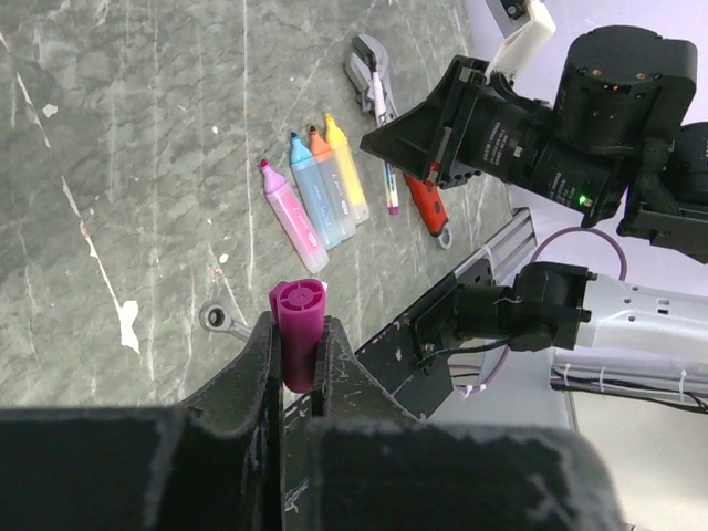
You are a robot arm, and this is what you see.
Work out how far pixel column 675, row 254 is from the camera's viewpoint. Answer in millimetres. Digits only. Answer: 698
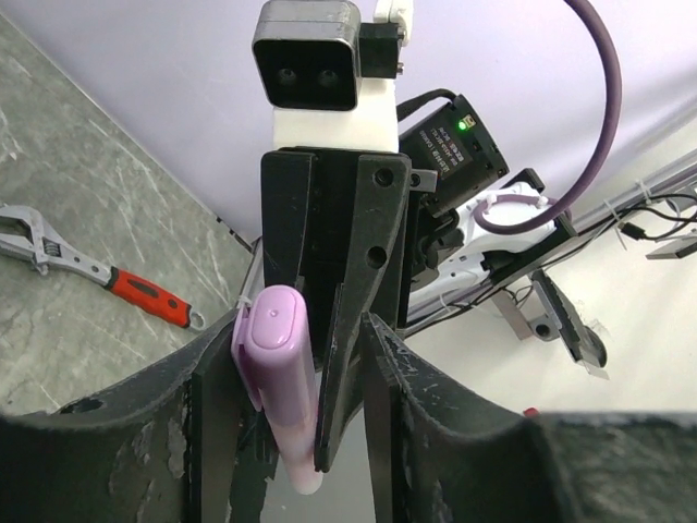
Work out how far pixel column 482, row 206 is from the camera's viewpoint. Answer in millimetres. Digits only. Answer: 439
